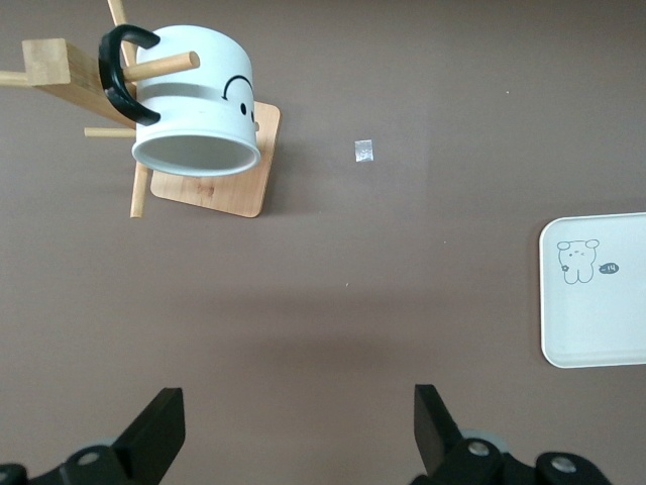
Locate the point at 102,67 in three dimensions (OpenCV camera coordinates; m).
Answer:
(-0.141, -0.113, 0.244)

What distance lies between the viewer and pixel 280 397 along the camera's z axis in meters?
0.59

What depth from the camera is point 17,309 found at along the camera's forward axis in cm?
58.8

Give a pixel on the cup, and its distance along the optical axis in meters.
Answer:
(197, 111), 0.269 meters

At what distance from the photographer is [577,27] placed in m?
0.54

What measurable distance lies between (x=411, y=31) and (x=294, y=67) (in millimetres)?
172

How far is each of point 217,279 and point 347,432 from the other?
0.30 m

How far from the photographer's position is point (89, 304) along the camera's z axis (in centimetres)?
58.5

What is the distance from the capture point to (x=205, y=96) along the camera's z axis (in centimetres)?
27.2

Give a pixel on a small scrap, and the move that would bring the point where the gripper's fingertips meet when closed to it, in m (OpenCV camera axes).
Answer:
(364, 151), offset (0.066, -0.199, 0.394)

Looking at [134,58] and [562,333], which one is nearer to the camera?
[134,58]

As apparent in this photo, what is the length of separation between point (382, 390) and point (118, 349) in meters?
0.40

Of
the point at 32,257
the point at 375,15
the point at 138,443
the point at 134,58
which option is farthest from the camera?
the point at 32,257

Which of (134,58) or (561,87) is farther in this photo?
(561,87)

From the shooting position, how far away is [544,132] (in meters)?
0.55

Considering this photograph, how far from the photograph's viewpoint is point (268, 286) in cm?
57.6

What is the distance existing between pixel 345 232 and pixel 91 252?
1.246 feet

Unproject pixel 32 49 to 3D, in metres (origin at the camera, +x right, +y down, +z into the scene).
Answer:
(-0.170, -0.115, 0.226)

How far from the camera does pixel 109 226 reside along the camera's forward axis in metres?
0.58
